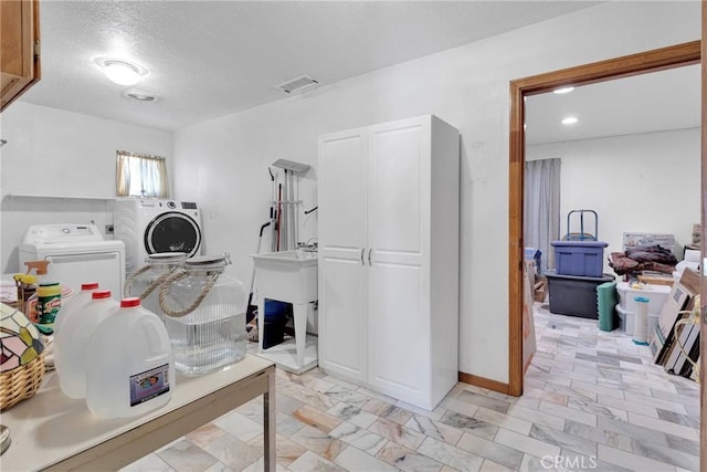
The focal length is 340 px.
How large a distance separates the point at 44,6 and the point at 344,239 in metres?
2.28

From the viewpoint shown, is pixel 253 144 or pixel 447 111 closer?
pixel 447 111

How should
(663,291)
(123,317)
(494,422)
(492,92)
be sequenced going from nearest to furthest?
(123,317) < (494,422) < (492,92) < (663,291)

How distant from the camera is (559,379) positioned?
2.55m

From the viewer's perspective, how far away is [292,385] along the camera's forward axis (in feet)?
8.25

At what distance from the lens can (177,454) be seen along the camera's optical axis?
5.85 feet

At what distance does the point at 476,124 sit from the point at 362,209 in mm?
1030

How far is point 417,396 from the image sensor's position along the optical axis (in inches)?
86.3

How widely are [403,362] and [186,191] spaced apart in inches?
152

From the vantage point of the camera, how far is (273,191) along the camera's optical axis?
370 cm

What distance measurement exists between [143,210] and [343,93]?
2.66 meters

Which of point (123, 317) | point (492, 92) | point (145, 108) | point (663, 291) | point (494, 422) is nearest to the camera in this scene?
point (123, 317)

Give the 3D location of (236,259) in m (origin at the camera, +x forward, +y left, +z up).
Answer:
(4.14, 1.42, -0.28)

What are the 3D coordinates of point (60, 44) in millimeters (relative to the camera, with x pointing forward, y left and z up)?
(2438, 2106, 1372)

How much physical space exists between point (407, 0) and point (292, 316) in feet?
9.30

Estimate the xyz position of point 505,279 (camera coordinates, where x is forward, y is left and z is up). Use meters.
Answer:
(2.37, -1.06, -0.30)

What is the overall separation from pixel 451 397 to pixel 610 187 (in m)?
4.65

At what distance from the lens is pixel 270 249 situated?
3.77 metres

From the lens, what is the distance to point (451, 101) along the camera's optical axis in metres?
2.55

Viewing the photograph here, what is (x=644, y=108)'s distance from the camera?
388 centimetres

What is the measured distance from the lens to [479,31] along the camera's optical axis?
7.60 feet

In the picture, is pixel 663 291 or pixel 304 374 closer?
pixel 304 374

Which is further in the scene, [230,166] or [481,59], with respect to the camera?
[230,166]
